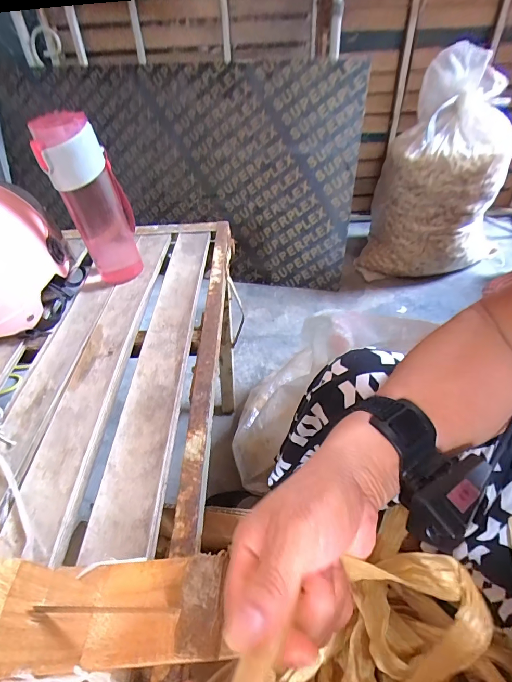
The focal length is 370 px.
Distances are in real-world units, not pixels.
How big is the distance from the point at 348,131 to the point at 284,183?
0.232 metres

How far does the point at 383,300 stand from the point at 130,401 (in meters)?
1.007

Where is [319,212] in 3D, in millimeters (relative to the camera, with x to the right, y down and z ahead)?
(204, -411, 1173)

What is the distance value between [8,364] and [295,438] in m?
0.368

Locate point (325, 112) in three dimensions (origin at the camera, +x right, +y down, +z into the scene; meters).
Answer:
(0.206, -0.673, 1.079)

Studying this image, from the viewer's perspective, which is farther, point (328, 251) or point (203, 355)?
point (328, 251)

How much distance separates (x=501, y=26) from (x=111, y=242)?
80.16 inches

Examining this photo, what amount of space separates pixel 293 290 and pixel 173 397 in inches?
36.58

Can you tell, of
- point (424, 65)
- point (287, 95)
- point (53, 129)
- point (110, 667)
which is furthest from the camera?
point (424, 65)

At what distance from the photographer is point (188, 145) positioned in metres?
1.159

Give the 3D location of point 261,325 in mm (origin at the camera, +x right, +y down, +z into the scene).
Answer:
(19, -49, 1138)

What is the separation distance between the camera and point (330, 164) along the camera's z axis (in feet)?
3.607

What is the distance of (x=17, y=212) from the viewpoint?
47.8cm

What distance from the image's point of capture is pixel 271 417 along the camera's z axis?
0.637 m

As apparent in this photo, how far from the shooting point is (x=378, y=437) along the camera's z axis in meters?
0.245

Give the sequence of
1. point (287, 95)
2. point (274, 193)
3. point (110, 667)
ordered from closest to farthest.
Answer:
point (110, 667), point (287, 95), point (274, 193)

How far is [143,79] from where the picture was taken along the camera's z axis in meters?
1.099

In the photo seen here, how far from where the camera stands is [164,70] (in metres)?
1.075

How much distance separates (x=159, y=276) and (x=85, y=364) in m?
0.199

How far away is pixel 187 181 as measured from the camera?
3.997 ft

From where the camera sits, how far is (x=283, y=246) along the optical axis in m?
1.237

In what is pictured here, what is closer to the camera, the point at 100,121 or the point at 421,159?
the point at 421,159

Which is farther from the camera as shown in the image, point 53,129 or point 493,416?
point 53,129
